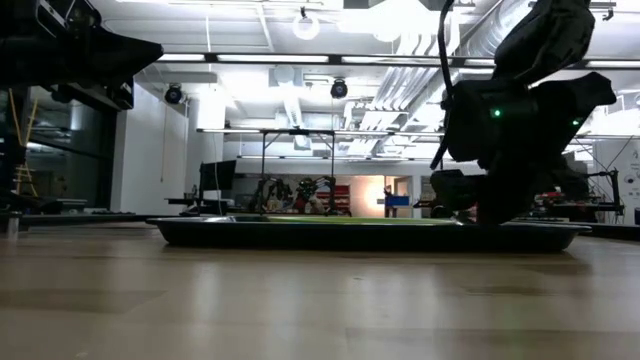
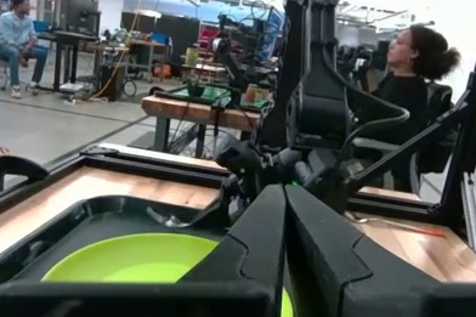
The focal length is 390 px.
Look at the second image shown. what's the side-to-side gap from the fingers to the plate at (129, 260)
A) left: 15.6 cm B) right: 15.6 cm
A) left: 15.6 cm
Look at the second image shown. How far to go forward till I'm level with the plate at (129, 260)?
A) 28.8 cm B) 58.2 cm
A) 28.8 cm
